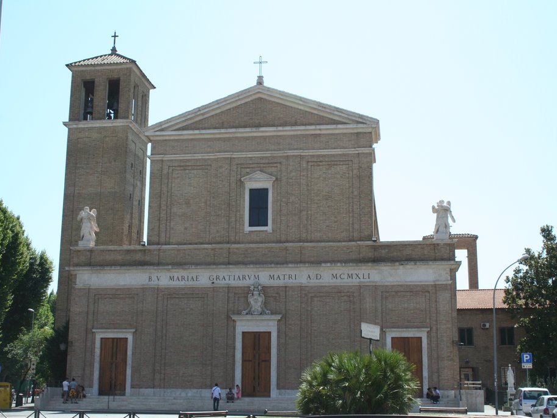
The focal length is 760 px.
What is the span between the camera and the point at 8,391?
3411 centimetres

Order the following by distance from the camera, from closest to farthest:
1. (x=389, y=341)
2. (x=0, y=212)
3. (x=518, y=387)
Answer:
1. (x=389, y=341)
2. (x=0, y=212)
3. (x=518, y=387)

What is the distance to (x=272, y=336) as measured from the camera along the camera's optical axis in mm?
31752

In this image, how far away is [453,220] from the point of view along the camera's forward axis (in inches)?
1262

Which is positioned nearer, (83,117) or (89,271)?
(89,271)

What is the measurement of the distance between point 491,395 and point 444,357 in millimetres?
14381

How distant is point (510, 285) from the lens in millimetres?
44886

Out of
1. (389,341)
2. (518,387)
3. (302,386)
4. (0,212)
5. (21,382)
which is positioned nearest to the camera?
(302,386)

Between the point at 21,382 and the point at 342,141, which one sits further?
the point at 21,382

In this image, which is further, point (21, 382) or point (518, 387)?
point (21, 382)

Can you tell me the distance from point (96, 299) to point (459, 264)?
15.7 meters

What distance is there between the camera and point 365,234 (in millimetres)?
32228

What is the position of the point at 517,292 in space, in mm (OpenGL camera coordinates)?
(14084, -4935, -44603)

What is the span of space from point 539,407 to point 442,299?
5458 millimetres

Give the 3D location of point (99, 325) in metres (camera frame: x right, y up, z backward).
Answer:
(-7.75, -5.07, -32.99)

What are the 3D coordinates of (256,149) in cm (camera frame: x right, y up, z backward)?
(-98, 265, -3394)

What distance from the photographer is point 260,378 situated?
1247 inches

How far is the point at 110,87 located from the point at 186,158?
348 inches

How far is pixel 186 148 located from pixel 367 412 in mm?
20297

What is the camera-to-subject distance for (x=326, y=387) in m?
17.3

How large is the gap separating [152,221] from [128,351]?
576 cm

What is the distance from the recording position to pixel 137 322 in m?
32.8

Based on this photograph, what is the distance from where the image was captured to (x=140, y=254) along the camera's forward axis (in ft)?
110
